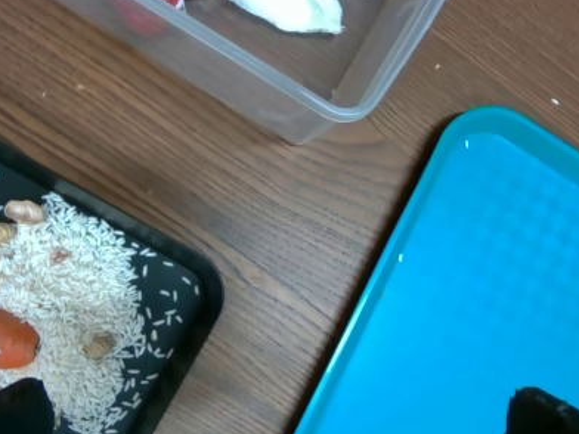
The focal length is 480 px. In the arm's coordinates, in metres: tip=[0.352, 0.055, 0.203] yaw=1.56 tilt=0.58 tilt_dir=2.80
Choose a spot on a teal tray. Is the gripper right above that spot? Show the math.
Teal tray: at (550, 285)
Spot straight below the gripper: (208, 320)
Error right in the image ≈ 0.248 m
Error up in the image ≈ 0.023 m
Image right, in the arm's axes = (cos(yaw), sin(yaw)) = (cos(1.56), sin(1.56)) = (0.011, 1.000)
Image up, in the arm's axes = (-sin(yaw), cos(yaw)) = (-1.000, 0.011)
Move = error right × image right + error up × image up = 0.248 × (0.011, 1.000) + 0.023 × (-1.000, 0.011) = (-0.020, 0.248) m
Target = tip + move = (0.352, 0.055) + (-0.020, 0.248) = (0.332, 0.303) m
Distance to move = √((-0.020)² + 0.248²) = 0.249 m
Lined up (within 0.02 m)? 0.249 ≥ 0.02, so no
